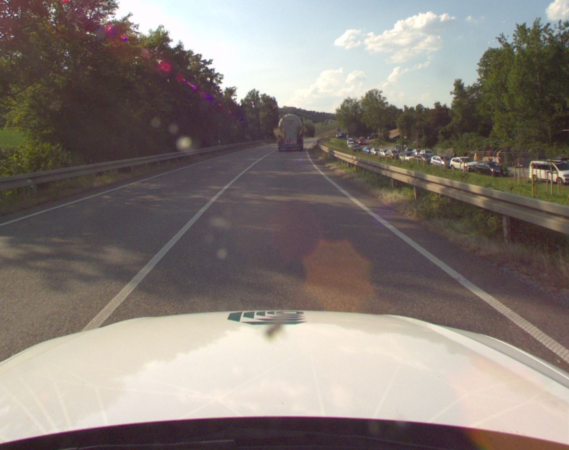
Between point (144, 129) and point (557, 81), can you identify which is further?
point (557, 81)

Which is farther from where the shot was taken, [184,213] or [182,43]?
[182,43]

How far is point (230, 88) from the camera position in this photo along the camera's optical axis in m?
63.6

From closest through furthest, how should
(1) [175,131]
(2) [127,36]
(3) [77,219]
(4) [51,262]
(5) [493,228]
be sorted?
(4) [51,262] < (5) [493,228] < (3) [77,219] < (2) [127,36] < (1) [175,131]

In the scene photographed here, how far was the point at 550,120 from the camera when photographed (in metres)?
63.8

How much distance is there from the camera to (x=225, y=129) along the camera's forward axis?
6285 centimetres

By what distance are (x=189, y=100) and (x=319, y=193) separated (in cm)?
2937

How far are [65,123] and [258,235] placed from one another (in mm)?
18731

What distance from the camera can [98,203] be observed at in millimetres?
11202

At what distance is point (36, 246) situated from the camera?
22.5 feet

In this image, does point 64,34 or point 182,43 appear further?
point 182,43

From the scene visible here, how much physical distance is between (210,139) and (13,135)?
28233 millimetres

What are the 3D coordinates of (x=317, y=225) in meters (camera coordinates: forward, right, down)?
(8.36, 0.55, -0.01)

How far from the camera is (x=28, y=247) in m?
6.79

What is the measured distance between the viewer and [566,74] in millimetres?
62510

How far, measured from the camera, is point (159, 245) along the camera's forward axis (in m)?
6.77

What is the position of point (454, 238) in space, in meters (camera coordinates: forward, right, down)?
(7.14, 2.46, 0.16)

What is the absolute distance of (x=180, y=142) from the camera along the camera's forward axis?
37137mm

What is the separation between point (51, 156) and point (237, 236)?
15183 mm

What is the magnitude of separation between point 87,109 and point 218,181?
1166cm

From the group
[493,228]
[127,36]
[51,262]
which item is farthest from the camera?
[127,36]

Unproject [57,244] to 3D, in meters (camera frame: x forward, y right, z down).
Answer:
(6.90, -3.39, 0.28)

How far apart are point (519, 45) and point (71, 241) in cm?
8184
